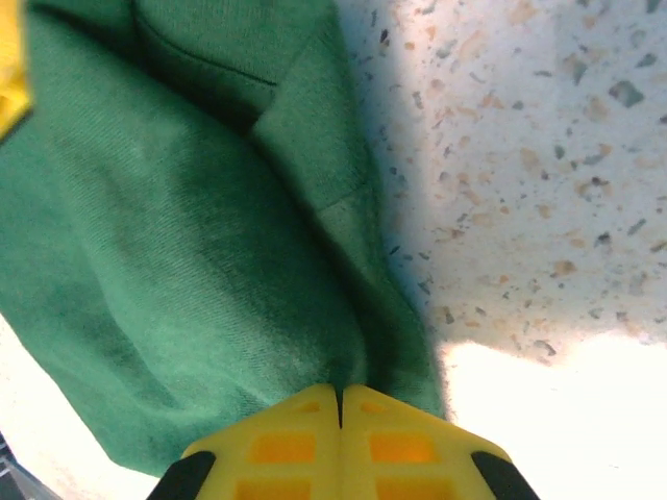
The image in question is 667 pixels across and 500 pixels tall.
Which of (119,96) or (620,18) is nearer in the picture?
(620,18)

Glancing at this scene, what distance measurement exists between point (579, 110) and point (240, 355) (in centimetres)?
8.5

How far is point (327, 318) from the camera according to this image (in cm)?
9.4

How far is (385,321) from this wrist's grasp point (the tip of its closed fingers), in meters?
0.022

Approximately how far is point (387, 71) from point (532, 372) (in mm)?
74

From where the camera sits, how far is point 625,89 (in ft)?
0.213

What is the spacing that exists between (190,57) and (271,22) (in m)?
0.023

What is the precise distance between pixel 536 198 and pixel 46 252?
0.601 ft

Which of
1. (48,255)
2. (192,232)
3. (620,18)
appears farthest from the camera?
(48,255)

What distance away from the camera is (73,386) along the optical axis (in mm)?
199

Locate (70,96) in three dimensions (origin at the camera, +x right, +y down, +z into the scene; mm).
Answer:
(-61, -36, 92)

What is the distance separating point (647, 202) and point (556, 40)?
0.032m

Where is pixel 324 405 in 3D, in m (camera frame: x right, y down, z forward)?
(-0.002, 0.029, 0.079)

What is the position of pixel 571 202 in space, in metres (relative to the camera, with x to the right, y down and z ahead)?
(0.044, -0.010, 0.075)

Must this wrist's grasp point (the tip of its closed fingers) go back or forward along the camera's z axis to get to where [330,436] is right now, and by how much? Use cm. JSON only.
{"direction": "back", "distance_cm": 2.6}

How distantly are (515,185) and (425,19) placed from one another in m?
0.036

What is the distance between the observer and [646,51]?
62 mm

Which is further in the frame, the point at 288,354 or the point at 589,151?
the point at 288,354

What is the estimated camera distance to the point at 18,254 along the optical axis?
0.583 ft

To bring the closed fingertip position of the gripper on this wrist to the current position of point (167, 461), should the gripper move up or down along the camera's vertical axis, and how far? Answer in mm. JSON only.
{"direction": "down", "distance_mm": 56}

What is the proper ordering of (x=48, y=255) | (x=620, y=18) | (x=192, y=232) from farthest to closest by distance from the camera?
(x=48, y=255)
(x=192, y=232)
(x=620, y=18)

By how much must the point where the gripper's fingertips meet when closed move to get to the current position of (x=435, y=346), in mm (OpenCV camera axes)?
(24, -11, 11)

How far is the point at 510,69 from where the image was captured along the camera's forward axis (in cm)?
7.2

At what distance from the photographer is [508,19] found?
0.070 metres

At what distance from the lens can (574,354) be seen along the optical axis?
3.36 inches

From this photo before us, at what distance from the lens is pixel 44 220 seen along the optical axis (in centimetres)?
15.8

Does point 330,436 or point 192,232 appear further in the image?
point 192,232
